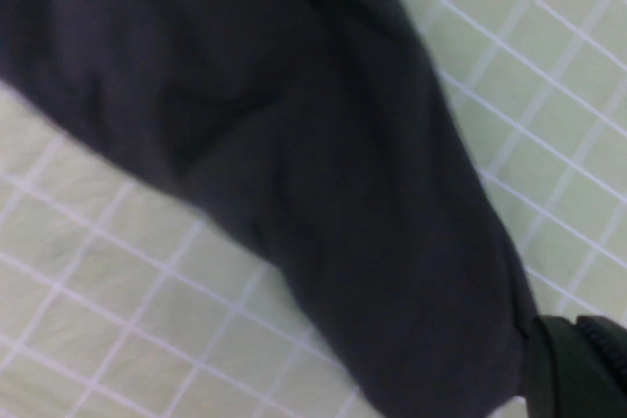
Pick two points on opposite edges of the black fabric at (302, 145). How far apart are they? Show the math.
Physical size ~ 16.2 cm
Edges: (227, 231), (409, 24)
Apparent size = sqrt((409 - 227)**2 + (231 - 24)**2) = 276 px
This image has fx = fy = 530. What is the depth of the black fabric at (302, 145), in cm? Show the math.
Depth = focal length * physical size / apparent size = 530 * 16.2 / 276 = 31.1 cm
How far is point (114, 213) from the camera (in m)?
0.314
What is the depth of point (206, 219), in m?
0.323
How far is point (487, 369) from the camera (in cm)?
34.1
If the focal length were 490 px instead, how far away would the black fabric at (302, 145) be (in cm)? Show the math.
Depth = focal length * physical size / apparent size = 490 * 16.2 / 276 = 28.8 cm
